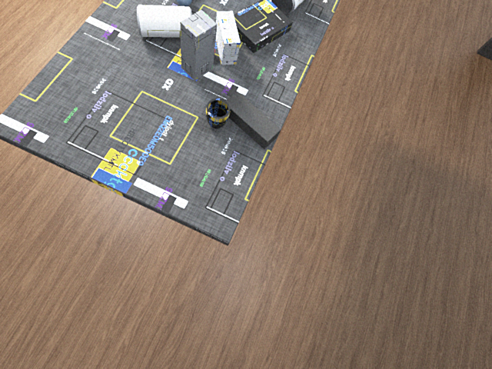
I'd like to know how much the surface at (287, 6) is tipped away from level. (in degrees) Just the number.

90

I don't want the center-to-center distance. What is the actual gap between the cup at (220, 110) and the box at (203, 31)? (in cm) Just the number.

9

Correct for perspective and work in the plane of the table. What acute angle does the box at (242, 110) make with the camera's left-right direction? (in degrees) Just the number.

43

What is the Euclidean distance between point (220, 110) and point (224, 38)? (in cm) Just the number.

16

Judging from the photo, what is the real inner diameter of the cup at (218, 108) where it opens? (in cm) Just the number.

4

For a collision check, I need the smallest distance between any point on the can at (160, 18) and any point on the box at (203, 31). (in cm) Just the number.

4

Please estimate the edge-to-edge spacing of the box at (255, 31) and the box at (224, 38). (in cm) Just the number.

1

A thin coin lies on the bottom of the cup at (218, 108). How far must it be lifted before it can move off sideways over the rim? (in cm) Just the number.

5

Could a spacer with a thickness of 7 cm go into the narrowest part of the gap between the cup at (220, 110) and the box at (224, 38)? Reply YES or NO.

YES

